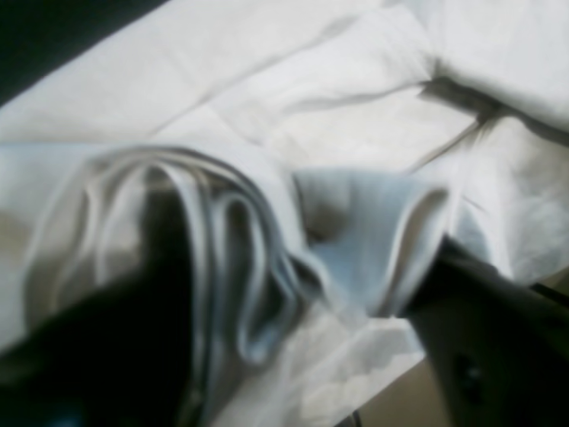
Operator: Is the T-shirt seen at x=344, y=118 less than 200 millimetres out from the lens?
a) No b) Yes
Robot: b
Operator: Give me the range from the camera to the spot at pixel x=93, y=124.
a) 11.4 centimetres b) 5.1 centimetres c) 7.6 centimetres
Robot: a
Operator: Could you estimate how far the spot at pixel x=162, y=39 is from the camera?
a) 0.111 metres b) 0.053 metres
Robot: a
